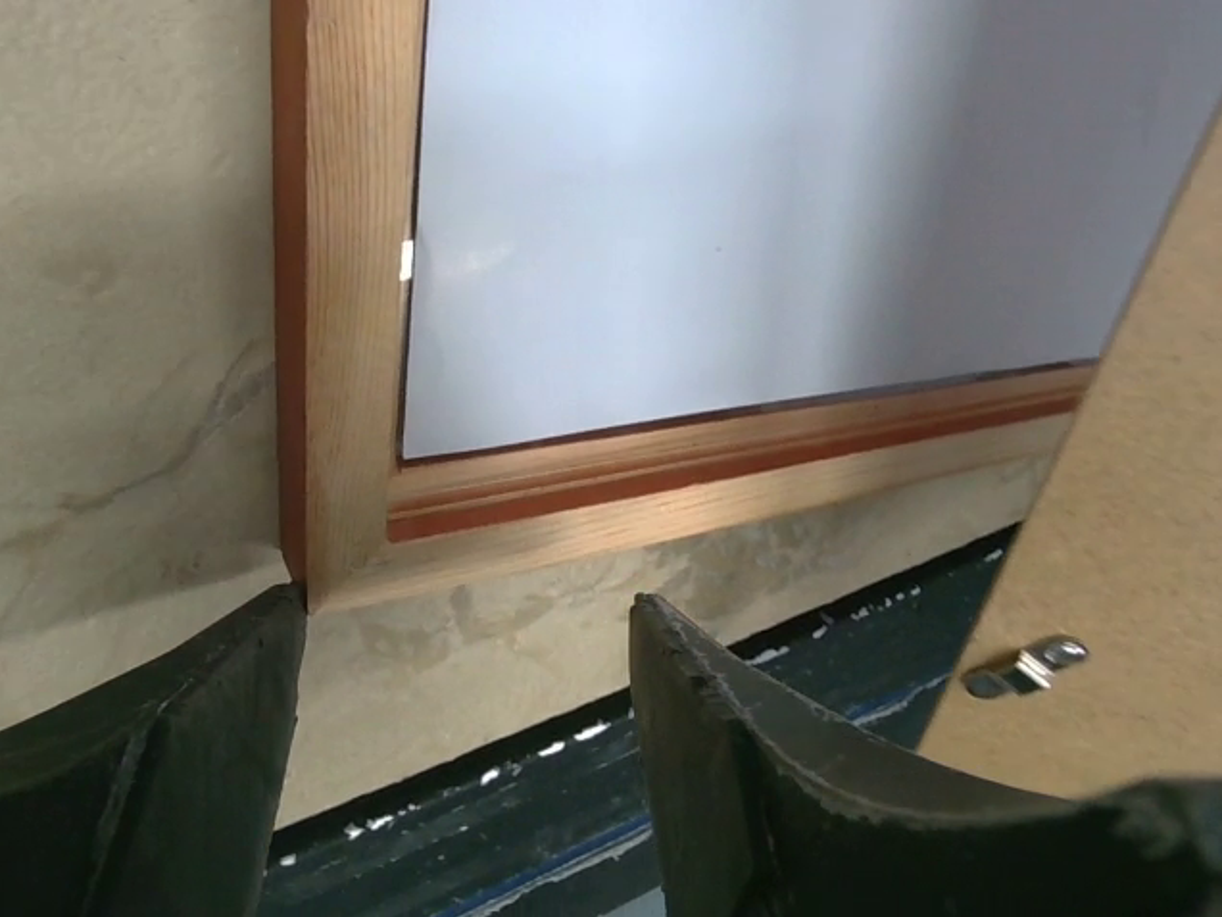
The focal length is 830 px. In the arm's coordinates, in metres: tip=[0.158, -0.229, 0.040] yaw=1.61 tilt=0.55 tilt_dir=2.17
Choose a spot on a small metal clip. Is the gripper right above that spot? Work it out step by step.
Small metal clip: at (1017, 673)
Going straight down, the gripper lands at: (427, 546)
Offset right in the image ~ 0.088 m
Offset up in the image ~ -0.011 m
Image right, in the arm's axes = (cos(yaw), sin(yaw)) = (cos(1.61), sin(1.61)) = (-0.039, 0.999)
Image up, in the arm's axes = (-sin(yaw), cos(yaw)) = (-0.999, -0.039)
Move = offset right * image right + offset up * image up = 0.088 * (-0.039, 0.999) + (-0.011) * (-0.999, -0.039) = (0.008, 0.088) m
Goal = tip + move = (0.158, -0.229) + (0.008, 0.088) = (0.166, -0.141) m
Distance to move = sqrt(0.008**2 + 0.088**2) = 0.088 m
Lined up (within 0.02 m)? 0.088 >= 0.02, so no
